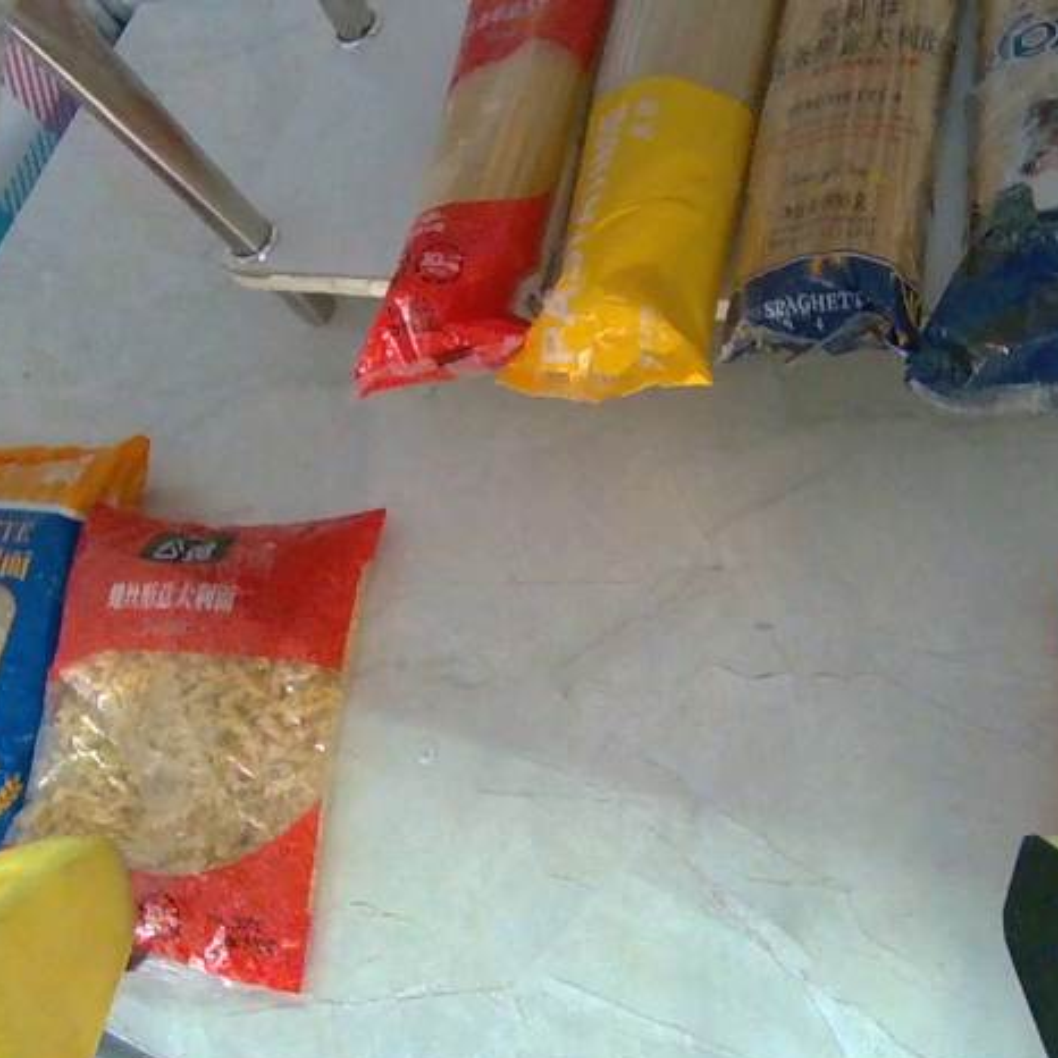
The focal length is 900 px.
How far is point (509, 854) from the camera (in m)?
0.386
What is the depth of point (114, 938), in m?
0.091
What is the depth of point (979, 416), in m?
0.390
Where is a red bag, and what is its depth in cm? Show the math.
Position in the image: (187, 743)
Edge pixels: (150, 953), (223, 528)
Size in pixels = sqrt((223 - 150)**2 + (953 - 528)**2) = 431 px
Physical size ~ 20.2 cm
Depth = focal length * physical size / size in pixels = 900 * 20.2 / 431 = 42.2 cm
